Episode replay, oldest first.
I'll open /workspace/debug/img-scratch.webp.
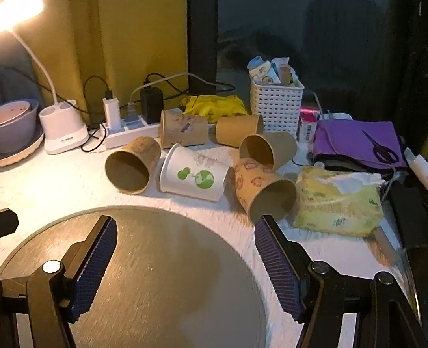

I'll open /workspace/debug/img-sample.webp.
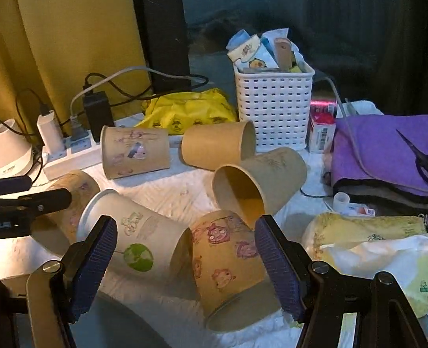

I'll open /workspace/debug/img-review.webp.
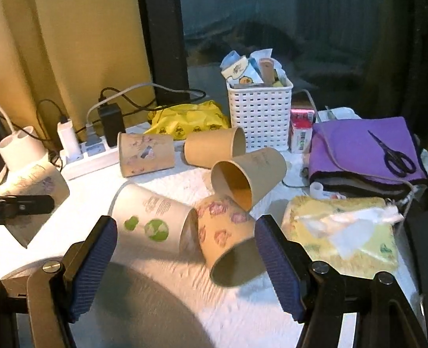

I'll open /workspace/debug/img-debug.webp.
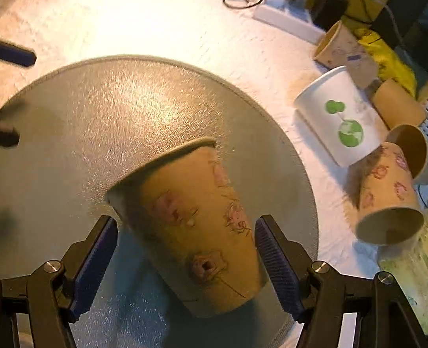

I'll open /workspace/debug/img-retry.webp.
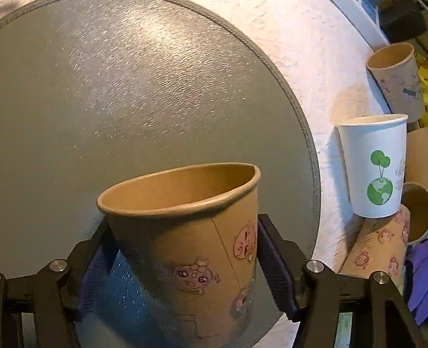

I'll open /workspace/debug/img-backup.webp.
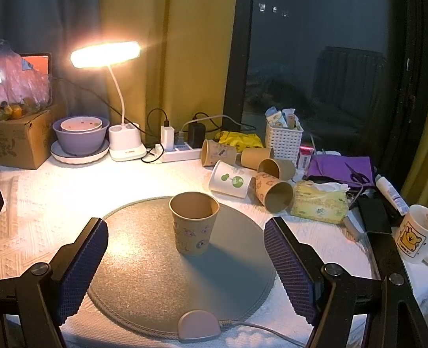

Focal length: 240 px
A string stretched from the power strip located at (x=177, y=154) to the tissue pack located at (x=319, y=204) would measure 0.389 metres.
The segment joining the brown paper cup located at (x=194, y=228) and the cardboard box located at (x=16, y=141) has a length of 0.491 metres.
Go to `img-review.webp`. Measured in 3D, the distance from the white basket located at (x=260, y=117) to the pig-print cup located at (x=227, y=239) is 0.222 metres.
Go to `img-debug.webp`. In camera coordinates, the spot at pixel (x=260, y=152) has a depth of 0.208 metres.
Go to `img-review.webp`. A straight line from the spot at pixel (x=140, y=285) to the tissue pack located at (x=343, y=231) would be 0.204 metres long.
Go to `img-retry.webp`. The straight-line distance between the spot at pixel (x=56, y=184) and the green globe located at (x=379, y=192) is 0.231 metres.
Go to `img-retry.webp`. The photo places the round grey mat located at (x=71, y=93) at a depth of 0.117 metres.
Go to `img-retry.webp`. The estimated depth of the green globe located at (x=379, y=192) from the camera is 0.166 metres.
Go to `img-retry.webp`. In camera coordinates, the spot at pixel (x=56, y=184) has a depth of 0.115 metres.
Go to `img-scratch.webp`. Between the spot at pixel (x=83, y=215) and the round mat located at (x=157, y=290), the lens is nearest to the round mat located at (x=157, y=290).
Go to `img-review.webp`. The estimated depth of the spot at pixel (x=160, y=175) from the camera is 0.371 metres.
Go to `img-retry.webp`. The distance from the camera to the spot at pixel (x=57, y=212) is 0.115 metres.
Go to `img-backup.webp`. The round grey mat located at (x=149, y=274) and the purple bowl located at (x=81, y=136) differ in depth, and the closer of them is the round grey mat.
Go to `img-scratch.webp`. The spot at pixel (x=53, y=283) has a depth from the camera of 0.061 metres.
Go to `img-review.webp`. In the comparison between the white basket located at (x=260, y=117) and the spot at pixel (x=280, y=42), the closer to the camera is the white basket located at (x=260, y=117).
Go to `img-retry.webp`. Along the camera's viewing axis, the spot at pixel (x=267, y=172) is 0.169 metres out.
